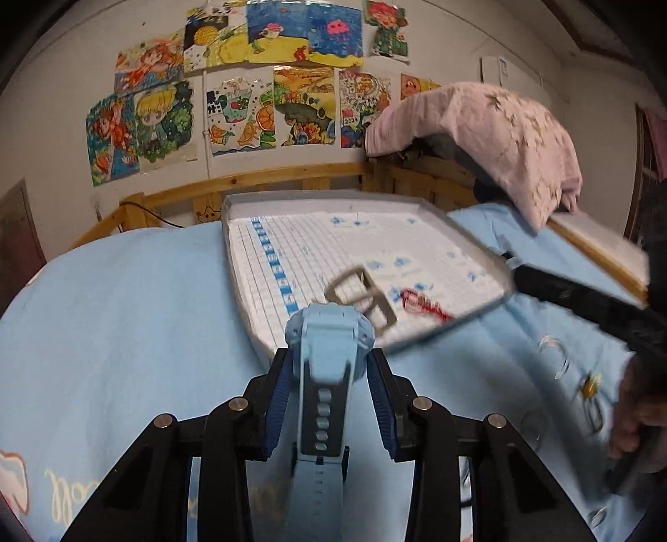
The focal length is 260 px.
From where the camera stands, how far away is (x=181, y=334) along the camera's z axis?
0.568 feet

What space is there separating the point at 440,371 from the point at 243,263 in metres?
0.220

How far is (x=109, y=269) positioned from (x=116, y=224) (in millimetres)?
719

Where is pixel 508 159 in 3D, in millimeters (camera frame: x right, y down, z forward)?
(404, -293, 416)

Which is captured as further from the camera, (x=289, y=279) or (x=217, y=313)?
(x=289, y=279)

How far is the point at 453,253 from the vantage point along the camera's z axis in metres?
0.359

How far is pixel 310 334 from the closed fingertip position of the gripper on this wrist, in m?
0.027

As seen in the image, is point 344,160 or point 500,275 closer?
point 500,275

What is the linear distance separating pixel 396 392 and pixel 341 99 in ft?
3.766

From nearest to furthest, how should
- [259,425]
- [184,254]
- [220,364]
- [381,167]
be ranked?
[259,425] → [220,364] → [184,254] → [381,167]

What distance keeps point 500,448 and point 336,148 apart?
1.145 meters

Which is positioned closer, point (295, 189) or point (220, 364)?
point (220, 364)

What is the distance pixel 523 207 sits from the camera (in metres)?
0.398

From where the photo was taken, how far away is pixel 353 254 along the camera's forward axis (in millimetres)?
301

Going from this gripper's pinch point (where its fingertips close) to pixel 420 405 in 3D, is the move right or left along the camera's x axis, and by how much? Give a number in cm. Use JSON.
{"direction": "right", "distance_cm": 3.1}

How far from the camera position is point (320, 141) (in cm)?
94.9

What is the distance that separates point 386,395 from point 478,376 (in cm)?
17.1

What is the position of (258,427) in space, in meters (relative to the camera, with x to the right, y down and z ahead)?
(-0.022, 0.042, 0.069)

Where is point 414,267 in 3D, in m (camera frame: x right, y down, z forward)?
(0.107, -0.028, 0.306)

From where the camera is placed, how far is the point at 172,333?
170mm

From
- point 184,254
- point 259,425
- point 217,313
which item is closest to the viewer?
point 259,425

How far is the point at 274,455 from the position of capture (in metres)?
0.138

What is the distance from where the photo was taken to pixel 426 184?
0.818 meters

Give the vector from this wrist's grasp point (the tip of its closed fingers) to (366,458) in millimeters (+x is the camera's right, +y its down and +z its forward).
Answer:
(25, 78, 13)

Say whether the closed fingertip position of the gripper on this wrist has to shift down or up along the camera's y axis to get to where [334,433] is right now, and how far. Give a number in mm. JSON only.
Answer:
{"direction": "down", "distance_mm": 28}

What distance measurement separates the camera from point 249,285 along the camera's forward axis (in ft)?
0.772

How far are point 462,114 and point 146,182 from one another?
1114 mm
